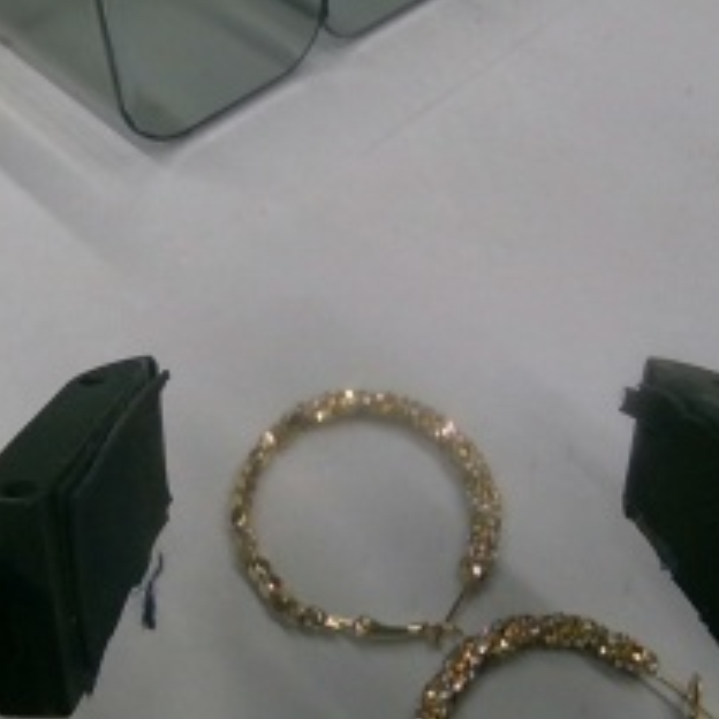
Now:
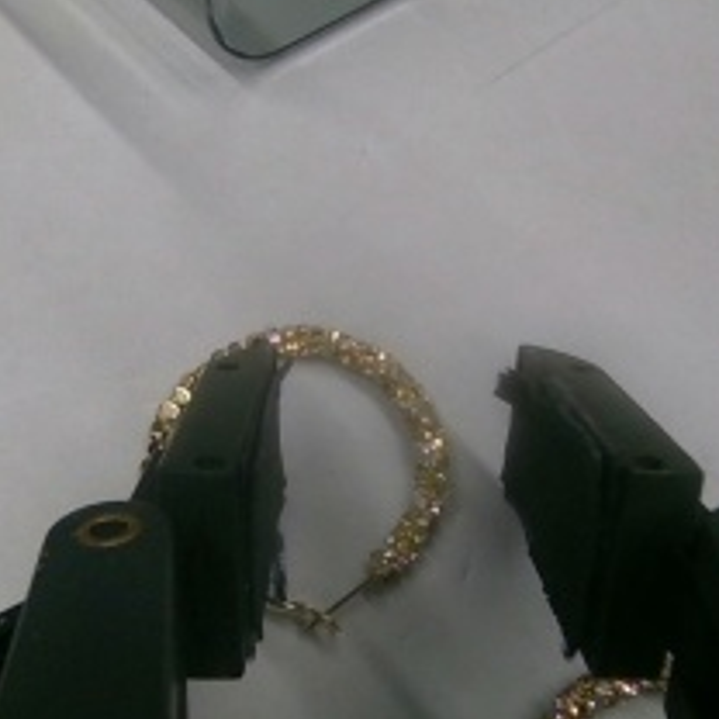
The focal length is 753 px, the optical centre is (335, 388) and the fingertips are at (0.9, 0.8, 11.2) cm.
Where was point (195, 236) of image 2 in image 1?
[120, 295]
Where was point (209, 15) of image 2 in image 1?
[119, 104]
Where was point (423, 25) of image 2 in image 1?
[313, 102]
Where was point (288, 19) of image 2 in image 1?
[193, 103]
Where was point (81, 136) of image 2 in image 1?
[13, 216]
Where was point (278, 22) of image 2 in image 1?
[183, 106]
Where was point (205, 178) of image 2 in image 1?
[126, 244]
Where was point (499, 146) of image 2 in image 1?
[383, 201]
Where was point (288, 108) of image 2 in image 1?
[198, 181]
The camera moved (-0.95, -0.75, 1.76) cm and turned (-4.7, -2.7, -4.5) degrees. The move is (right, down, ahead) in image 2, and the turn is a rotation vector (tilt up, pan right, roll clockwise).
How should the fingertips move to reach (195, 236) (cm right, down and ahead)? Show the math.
Match in image 1: (120, 295)
Lens distortion: small
With the camera's turn undone = (120, 295) rotated by (4.7, 2.7, 4.5) degrees = (165, 218)
Parallax in x = 165 − 195 = -30 px
Pixels from centre = 165 − 335 = -170 px
Depth = (focal length × move right − pixels from centre × move ahead) / parallax = (753 × (-0.95) − (-170) × 1.76) / (-30) = (-715.35 − (-299.2)) / (-30) = -416.15 / (-30) = 13.9 cm
Right of the camera = (x − centre x) × depth / focal length = (195 − 335) × 13.9 / 753 = -2.6 cm
Down from the camera = (y − centre y) × depth / focal length = (236 − 388) × 13.9 / 753 = -2.8 cm
Offset = (right, down, depth) − fingertips = (-2.6, -2.8, 13.9) − (0.9, 0.8, 11.2) = (-3.5, -3.6, 2.7) cm
Is that point where the fingertips would close? no
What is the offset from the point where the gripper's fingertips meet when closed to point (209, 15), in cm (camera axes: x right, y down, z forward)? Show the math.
Match in image 1: (119, 104)
Lens distortion: small
With the camera's turn undone = (119, 104) rotated by (4.7, 2.7, 4.5) degrees = (176, 20)
Parallax in x = 176 − 209 = -33 px
Pixels from centre = 176 − 335 = -159 px
Depth = (focal length × move right − pixels from centre × move ahead) / parallax = (753 × (-0.95) − (-159) × 1.76) / (-33) = (-715.35 − (-279.84)) / (-33) = -435.51 / (-33) = 13.2 cm
Right of the camera = (x − centre x) × depth / focal length = (209 − 335) × 13.2 / 753 = -2.2 cm
Down from the camera = (y − centre y) × depth / focal length = (15 − 388) × 13.2 / 753 = -6.5 cm
Offset = (right, down, depth) − fingertips = (-2.2, -6.5, 13.2) − (0.9, 0.8, 11.2) = (-3.1, -7.3, 2.0) cm
Is that point where the fingertips would close? no
